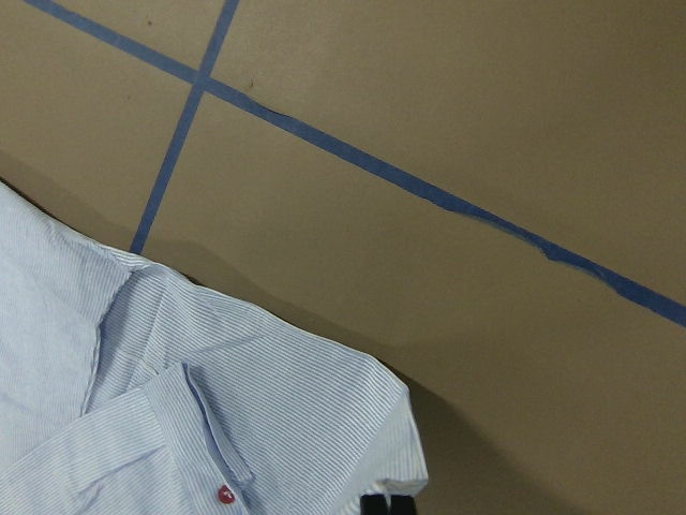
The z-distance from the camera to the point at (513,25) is 283 mm.
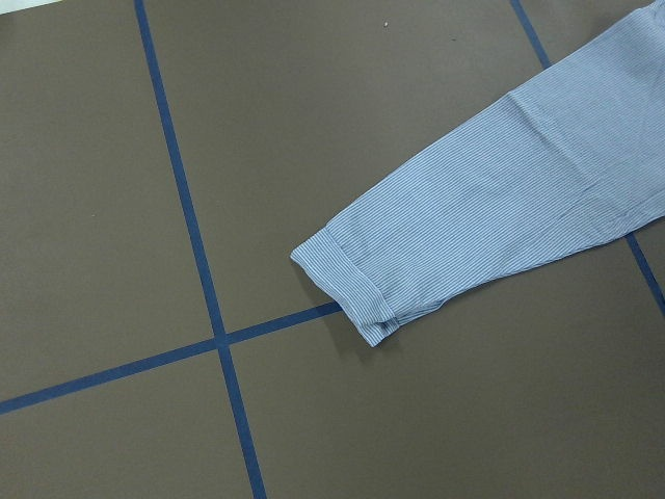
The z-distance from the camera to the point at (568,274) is 455 mm.
